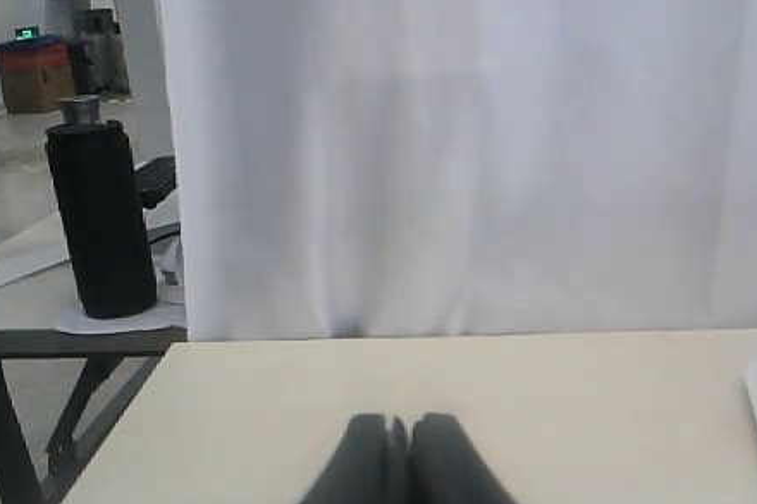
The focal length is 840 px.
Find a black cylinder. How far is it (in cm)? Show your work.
Location: (92, 159)
Endpoints: (83, 125), (124, 315)
Apparent span = √((124 − 83)² + (315 − 125)²) = 194 px
Real span ≈ 17.7 cm
Distance from the camera = focal length × real span / apparent span = 840 × 17.7 / 194 = 76.6 cm
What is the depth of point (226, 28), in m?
0.618
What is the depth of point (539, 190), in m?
0.659
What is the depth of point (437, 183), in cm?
66.0
